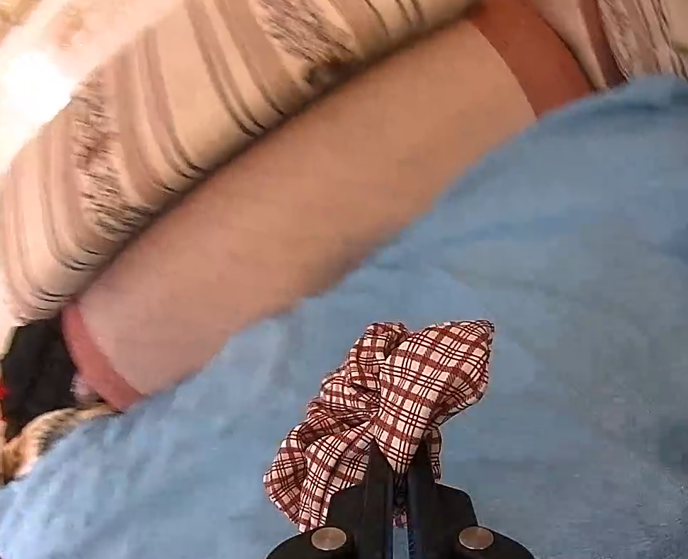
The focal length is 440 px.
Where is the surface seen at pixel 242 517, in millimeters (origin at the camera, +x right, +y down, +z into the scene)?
(-79, 170, 278)

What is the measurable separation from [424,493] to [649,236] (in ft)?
0.86

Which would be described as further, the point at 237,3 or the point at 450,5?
the point at 237,3

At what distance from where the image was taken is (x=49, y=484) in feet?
1.71

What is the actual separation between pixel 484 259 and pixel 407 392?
0.25m

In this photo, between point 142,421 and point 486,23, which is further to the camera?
point 142,421

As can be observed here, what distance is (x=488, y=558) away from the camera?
63 mm

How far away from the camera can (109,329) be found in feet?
1.77

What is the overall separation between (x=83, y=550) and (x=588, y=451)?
0.51 metres

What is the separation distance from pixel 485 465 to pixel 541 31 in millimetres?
490

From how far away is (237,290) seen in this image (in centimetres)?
51.1

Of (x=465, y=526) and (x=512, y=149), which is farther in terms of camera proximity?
(x=512, y=149)

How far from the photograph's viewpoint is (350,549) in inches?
2.75

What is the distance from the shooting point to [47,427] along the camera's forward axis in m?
0.60

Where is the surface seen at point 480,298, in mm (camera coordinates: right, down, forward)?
(99, 13, 304)

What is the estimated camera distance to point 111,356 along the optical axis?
55.2 cm

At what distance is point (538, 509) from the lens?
0.564 feet

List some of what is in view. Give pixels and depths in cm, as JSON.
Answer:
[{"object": "red-and-white checked cloth scrunchie", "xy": [390, 394], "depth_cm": 11.4}]
